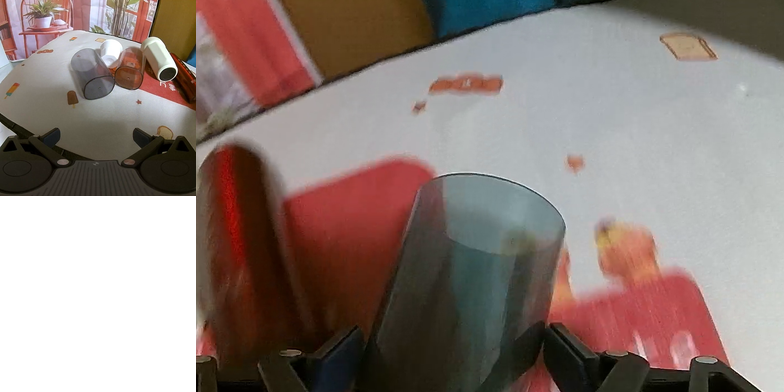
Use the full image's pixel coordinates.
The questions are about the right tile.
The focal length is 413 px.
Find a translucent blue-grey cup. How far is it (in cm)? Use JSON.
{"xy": [474, 293], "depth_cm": 11.2}
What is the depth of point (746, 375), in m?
0.13
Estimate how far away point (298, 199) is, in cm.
26.5
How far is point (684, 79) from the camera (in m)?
0.23
